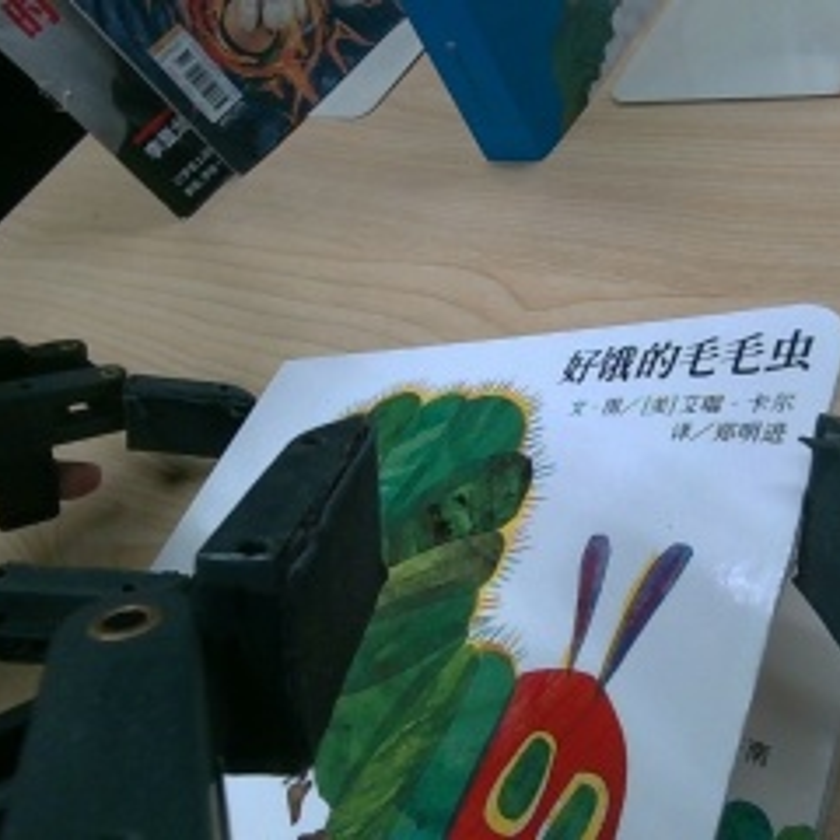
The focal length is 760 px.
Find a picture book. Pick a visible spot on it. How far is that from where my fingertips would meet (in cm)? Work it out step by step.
Where the fingertips would meet: at (586, 477), depth ≈ 11.2 cm
Picture book: at (103, 96), depth ≈ 33.8 cm
Forward = object depth - fingertip depth = 33.8 - 11.2 = 22.6 cm
Right of the fingertips ≈ -19.8 cm
Down from the fingertips ≈ -15.4 cm
Straight-line distance = sqrt(forward^2 + right^2 + down^2) = sqrt(22.6^2 + (-19.8)^2 + (-15.4)^2) = 33.8 cm
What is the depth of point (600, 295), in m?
0.220
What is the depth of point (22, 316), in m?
0.393
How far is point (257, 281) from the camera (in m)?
0.310
